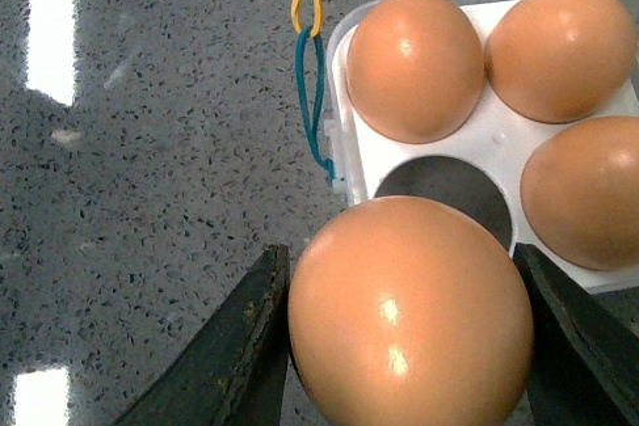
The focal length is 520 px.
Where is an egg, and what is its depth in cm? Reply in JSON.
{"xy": [412, 320], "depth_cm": 7.4}
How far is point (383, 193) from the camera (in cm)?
15.2
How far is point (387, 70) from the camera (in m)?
0.14
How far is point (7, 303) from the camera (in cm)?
16.3
